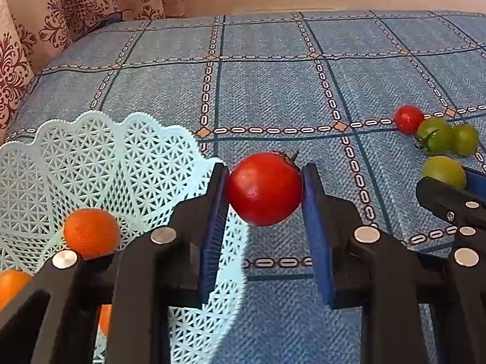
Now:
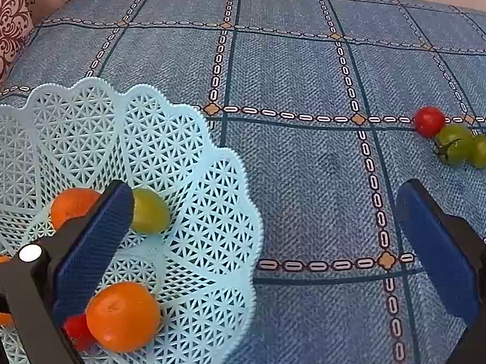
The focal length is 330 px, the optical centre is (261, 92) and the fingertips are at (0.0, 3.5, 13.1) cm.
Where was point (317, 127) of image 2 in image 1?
[302, 138]
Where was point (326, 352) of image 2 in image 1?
[328, 340]
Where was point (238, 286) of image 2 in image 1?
[232, 275]
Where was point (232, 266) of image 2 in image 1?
[227, 261]
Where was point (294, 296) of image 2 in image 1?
[292, 289]
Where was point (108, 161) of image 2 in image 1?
[112, 186]
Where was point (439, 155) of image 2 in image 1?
[421, 149]
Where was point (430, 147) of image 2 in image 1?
[412, 142]
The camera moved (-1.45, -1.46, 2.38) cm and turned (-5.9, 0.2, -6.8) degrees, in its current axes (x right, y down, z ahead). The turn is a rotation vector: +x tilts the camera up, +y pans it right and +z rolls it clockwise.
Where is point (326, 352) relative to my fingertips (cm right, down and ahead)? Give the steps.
In image 1: (328, 340)
Lens distortion: too large to triangulate
Estimated depth ≈ 14.1 cm
Right of the camera ≈ 3.6 cm
Down from the camera ≈ 14.8 cm
From the fingertips = (right, down, depth) - fingertips = (3.6, 14.8, 14.1) - (0.0, 3.5, 13.1) = (3.6, 11.3, 1.0) cm
Between the fingers? no
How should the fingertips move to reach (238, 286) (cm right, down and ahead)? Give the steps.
In image 1: (232, 275)
Lens distortion: noticeable, but triangulation still works here
Without the rotation = (232, 275) rotated by (5.9, -0.2, 6.8) degrees = (214, 229)
Disparity in y = 229 - 286 = -57 px
Pixels from centre = 229 - 92 = 137 px
Depth = (focal length * move down - pixels from centre * move ahead) / disparity = (330 * (-1.46) - 137 * 2.38) / (-57) = (-481.8 - 326.06) / (-57) = -807.86 / (-57) = 14.2 cm
Right of the camera ≈ -1.1 cm
Down from the camera ≈ 9.6 cm
From the fingertips = (right, down, depth) - fingertips = (-1.1, 9.6, 14.2) - (0.0, 3.5, 13.1) = (-1.1, 6.1, 1.1) cm
Between the fingers? no
